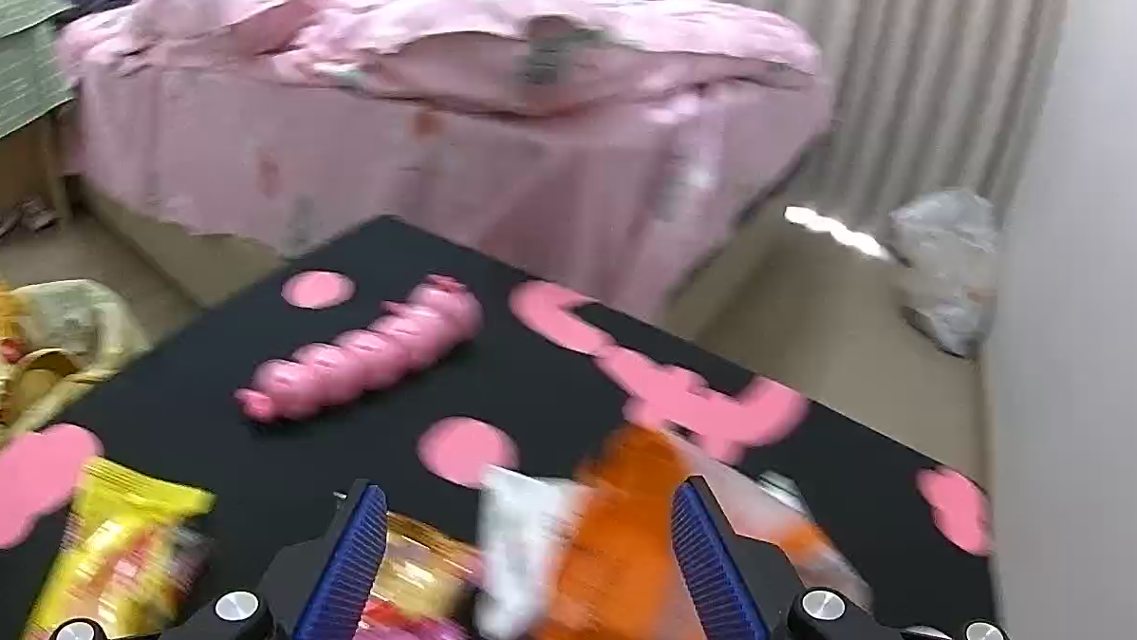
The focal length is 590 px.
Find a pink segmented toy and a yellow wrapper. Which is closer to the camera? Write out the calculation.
Pink segmented toy: at (364, 360), depth ~ 30.5 cm
Yellow wrapper: at (118, 550), depth ~ 19.0 cm
Comparison: 19.0 < 30.5
Closer: yellow wrapper
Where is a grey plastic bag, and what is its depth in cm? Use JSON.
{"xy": [945, 267], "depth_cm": 133.8}
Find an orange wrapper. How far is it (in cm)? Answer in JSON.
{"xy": [622, 607], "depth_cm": 18.8}
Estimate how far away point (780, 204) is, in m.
1.34
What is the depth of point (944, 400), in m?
1.20
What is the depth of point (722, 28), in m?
0.72
